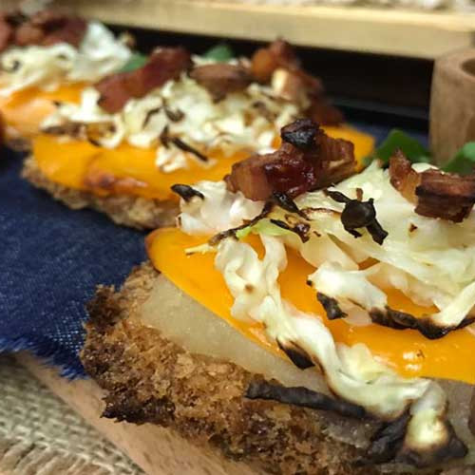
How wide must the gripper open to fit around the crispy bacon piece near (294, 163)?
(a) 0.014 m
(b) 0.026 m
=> (a)
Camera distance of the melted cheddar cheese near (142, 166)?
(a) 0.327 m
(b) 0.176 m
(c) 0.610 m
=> (a)
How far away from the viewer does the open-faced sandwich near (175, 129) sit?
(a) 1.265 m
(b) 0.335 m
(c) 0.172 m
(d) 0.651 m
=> (b)
